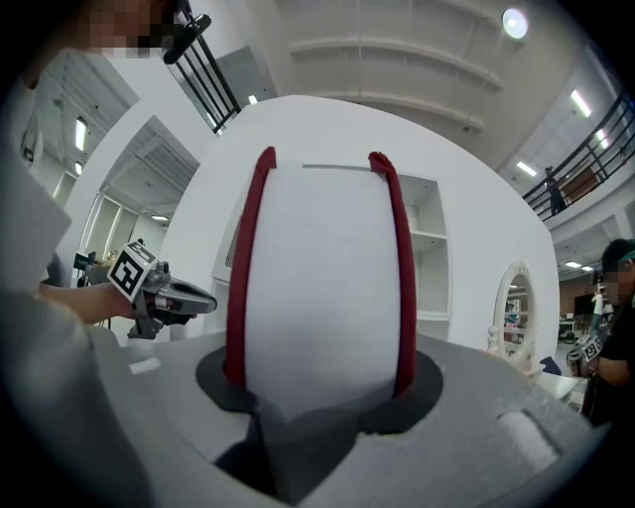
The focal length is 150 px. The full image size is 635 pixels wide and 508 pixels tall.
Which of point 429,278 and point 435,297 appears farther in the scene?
point 429,278

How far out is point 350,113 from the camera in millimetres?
1161

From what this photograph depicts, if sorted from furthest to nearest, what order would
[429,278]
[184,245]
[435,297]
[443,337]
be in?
1. [184,245]
2. [429,278]
3. [435,297]
4. [443,337]

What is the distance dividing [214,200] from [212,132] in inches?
41.26

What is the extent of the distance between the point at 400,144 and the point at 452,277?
1.10 metres

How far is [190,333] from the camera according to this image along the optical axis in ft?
2.08

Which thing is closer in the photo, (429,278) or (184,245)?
(429,278)

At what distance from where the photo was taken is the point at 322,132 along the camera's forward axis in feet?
3.58

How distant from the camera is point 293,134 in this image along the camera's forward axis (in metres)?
1.13

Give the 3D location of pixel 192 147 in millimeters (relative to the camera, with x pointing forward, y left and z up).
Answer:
(1081, 1283, 1056)

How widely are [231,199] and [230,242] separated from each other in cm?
56.2

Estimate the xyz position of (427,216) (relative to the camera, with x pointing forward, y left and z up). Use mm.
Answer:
(674, -570, 175)

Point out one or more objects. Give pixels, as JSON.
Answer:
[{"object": "white page block", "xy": [317, 289]}]

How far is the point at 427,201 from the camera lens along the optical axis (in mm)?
676

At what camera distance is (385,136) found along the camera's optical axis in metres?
1.01

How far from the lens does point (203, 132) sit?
1122 mm

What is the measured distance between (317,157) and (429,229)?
88.5cm

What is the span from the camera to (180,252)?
0.93 m
